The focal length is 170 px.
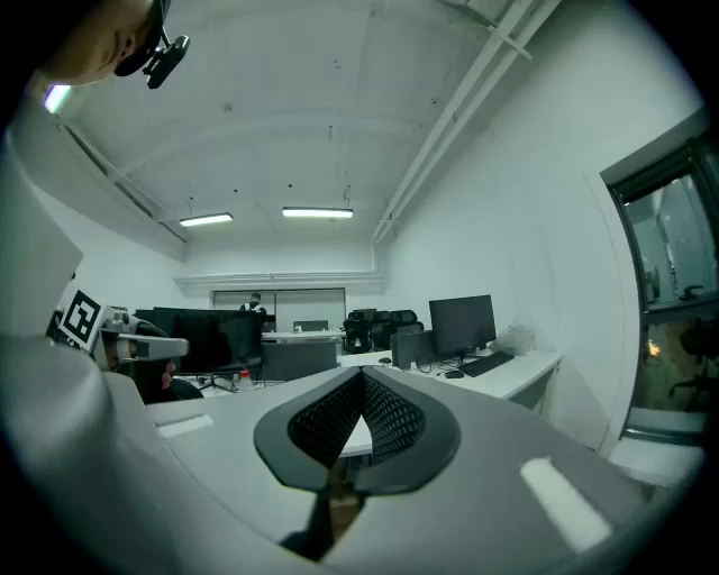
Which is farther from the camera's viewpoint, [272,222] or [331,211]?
[272,222]

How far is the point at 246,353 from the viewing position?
0.803 metres

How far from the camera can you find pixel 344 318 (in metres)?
4.149

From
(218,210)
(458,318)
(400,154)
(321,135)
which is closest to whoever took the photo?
(458,318)

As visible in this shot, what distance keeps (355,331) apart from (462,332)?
2.391 meters

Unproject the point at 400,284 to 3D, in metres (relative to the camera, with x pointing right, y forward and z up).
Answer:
(0.787, 3.418, -0.020)

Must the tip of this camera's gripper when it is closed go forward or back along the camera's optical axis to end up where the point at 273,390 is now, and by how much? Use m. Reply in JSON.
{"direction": "back", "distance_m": 0.042}

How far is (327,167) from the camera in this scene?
7.867ft

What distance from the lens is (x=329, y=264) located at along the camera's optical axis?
13.144ft

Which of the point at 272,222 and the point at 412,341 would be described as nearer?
the point at 412,341

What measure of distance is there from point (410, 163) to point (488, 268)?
2.046 metres

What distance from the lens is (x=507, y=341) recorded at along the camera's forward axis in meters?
0.944

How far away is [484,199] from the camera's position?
1.352 meters

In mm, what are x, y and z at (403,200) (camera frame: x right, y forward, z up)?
(662, 2488, 1324)

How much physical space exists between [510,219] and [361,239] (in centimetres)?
343.2

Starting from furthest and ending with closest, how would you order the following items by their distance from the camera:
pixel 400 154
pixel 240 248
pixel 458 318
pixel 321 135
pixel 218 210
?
pixel 240 248, pixel 218 210, pixel 400 154, pixel 321 135, pixel 458 318

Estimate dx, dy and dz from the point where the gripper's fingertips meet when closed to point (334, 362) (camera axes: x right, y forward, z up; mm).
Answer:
(-164, 866, -428)

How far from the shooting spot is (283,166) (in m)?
2.251

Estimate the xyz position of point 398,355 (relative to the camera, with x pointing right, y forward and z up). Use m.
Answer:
(0.236, 1.042, -0.469)

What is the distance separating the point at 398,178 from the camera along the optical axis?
8.659ft

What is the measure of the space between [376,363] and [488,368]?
799mm

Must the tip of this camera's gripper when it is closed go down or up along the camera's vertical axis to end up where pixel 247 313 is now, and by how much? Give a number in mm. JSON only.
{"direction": "down", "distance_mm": 119}

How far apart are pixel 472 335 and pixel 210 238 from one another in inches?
222.33

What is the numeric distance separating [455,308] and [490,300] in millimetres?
386

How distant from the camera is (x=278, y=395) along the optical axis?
0.202 feet

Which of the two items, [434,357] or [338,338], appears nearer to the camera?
[434,357]

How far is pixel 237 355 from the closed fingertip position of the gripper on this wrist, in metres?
1.010
